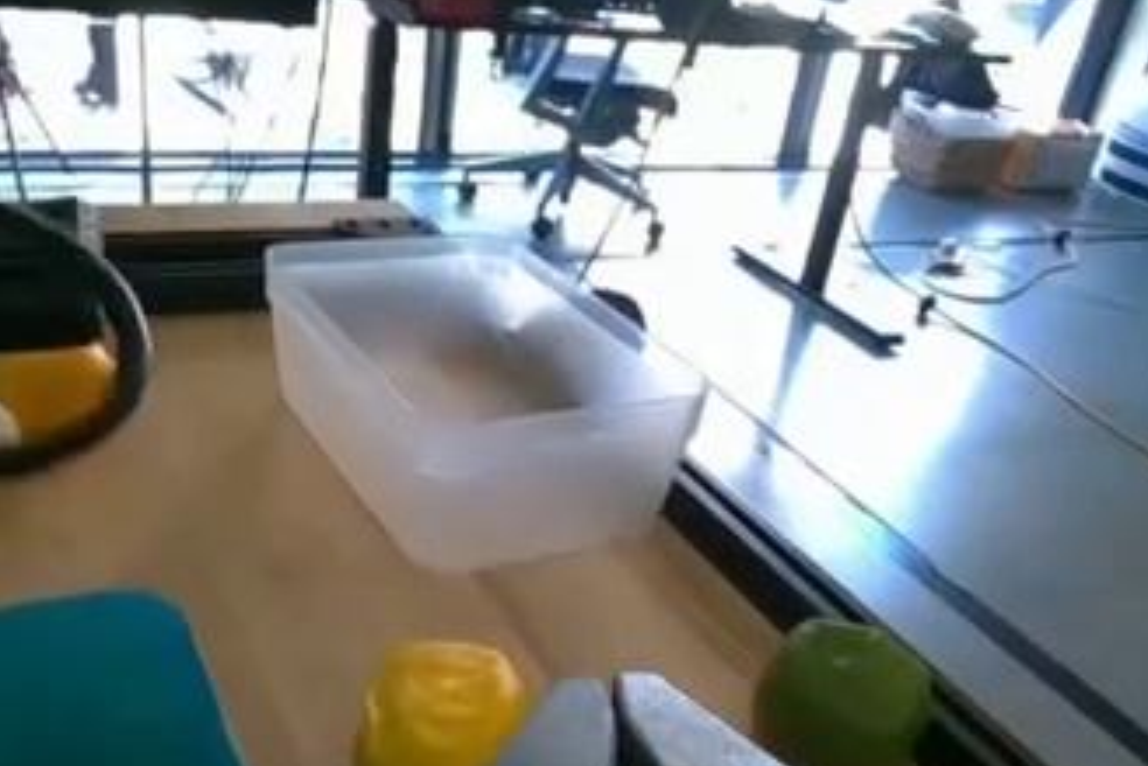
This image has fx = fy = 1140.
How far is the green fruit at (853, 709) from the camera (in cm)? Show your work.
Physical size ≈ 4.8 cm
Opposite edges: (775, 657), (912, 749)
Size in pixels = √((912 − 775)² + (749 − 657)²) = 165 px
Depth = focal length × physical size / size in pixels = 1140 × 4.8 / 165 = 33.2 cm
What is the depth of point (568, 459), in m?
0.41
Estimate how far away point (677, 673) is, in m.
0.39
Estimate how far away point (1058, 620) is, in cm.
207.0
